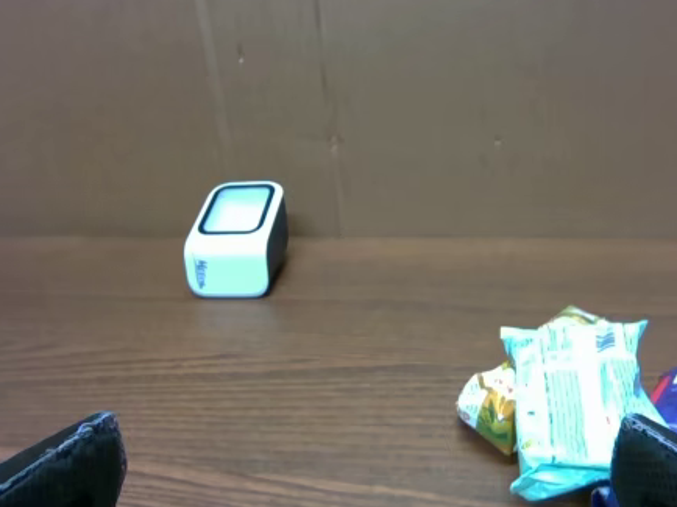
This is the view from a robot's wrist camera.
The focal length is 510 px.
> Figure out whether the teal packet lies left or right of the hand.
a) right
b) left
a
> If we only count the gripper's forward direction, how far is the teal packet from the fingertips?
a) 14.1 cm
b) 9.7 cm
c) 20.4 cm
a
